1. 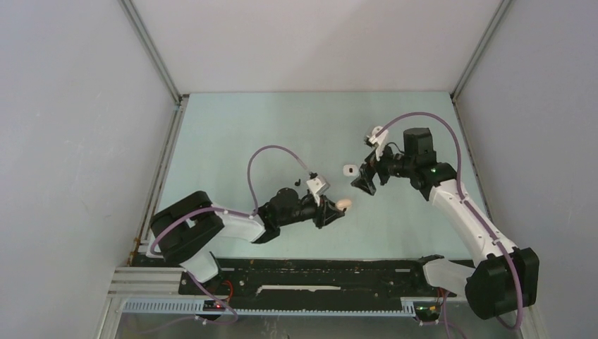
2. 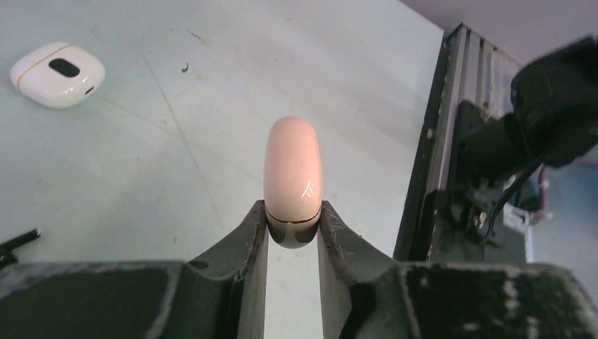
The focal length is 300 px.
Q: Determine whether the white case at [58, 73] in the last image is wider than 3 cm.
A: yes
